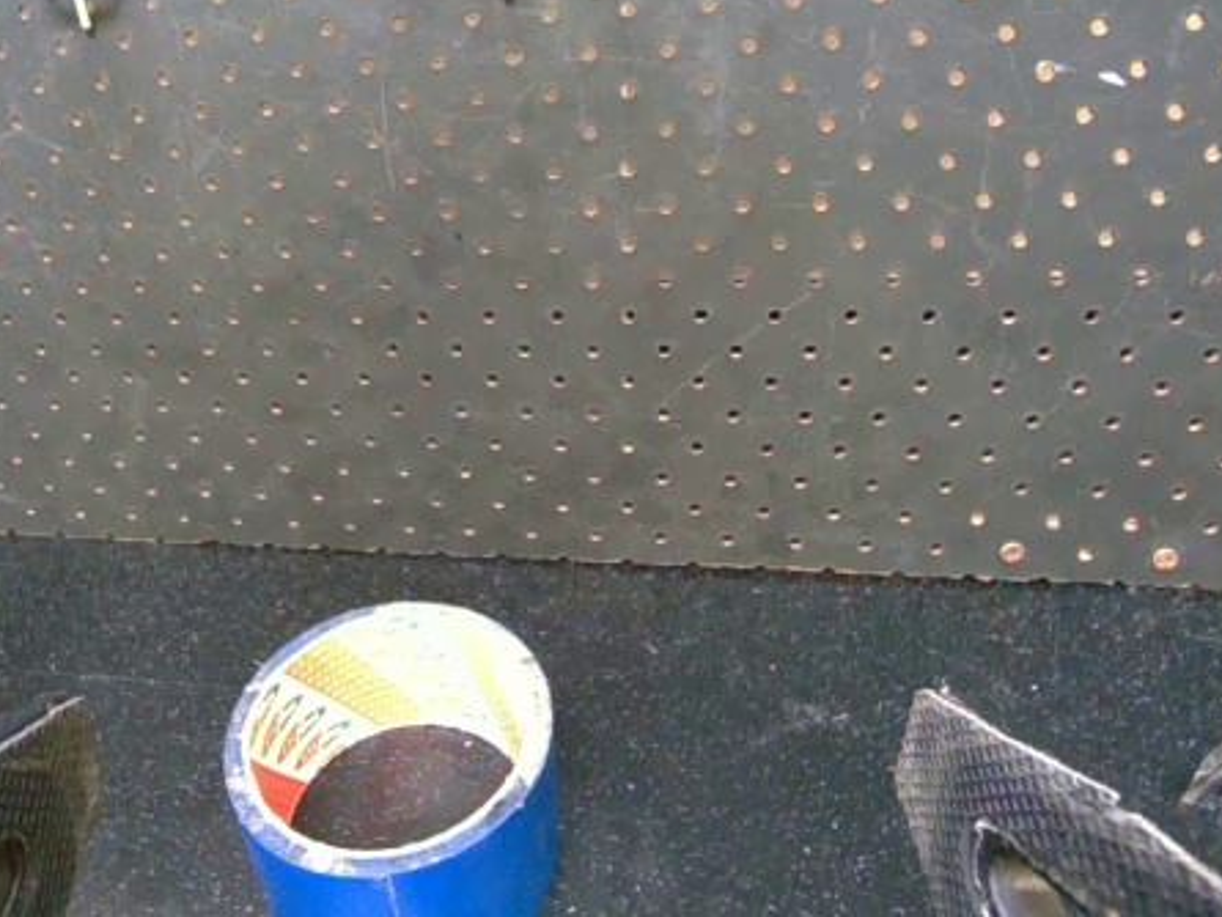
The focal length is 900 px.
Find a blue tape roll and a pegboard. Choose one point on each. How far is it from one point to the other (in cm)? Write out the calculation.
Blue tape roll: pixel (399, 665), depth ≈ 27.4 cm
Pegboard: pixel (819, 248), depth ≈ 31.1 cm
Difference across the image ≈ 19.5 cm
Depth difference = 31.1 − 27.4 = 3.7 cm
Straight-line distance = √(difference across the image² + depth difference²) = √(19.5² + 3.7²) = 19.8 cm
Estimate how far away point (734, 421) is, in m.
0.34
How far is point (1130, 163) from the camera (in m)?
0.28
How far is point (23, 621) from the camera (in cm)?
36.3
